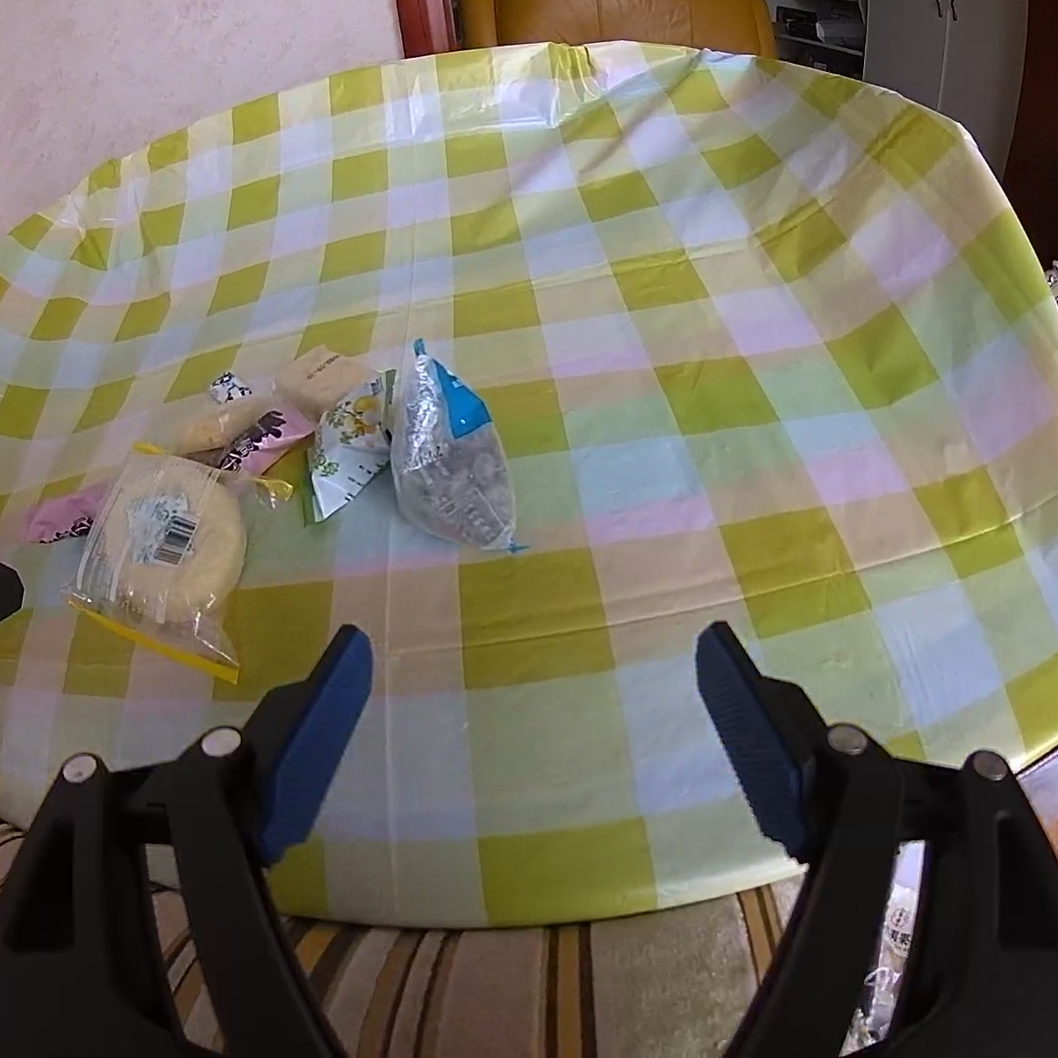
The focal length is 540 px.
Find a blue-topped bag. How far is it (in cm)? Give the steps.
Location: (447, 453)
Endpoints: (433, 357), (462, 543)
Apparent size = √((462 − 433)² + (543 − 357)²) = 188 px
Actual size ≈ 6.8 cm
Depth = focal length × actual size ÷ apparent size = 540 × 6.8 ÷ 188 = 19.5 cm
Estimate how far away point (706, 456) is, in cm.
25.0
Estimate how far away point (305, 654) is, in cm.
20.1
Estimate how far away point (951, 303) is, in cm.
22.8
